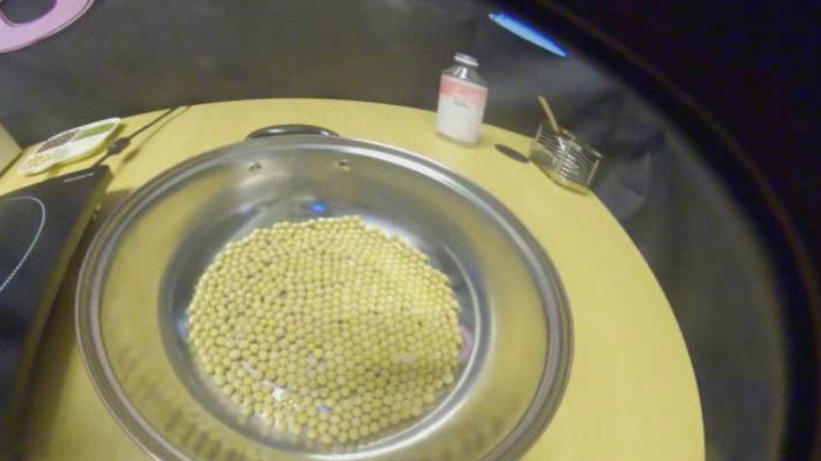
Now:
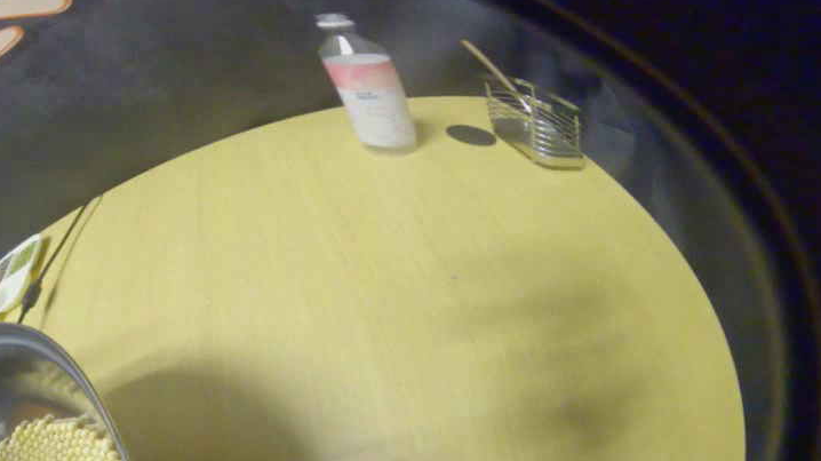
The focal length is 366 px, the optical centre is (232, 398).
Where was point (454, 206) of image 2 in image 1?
[496, 184]
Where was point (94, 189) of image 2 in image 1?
[187, 98]
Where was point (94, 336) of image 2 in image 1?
hidden
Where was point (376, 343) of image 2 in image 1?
hidden
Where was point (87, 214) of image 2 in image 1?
[175, 114]
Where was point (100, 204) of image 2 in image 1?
[189, 110]
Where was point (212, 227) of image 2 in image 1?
hidden
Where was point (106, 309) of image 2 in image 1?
hidden
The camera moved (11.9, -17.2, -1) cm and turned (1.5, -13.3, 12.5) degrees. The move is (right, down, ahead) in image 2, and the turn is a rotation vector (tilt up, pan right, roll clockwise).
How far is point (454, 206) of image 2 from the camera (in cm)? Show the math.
Same point in image 1: (496, 184)
Lens distortion: too large to triangulate
Estimated depth ≈ 22.7 cm
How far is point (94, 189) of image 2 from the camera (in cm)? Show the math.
Same point in image 1: (187, 98)
Lens distortion: too large to triangulate
Estimated depth ≈ 46.0 cm
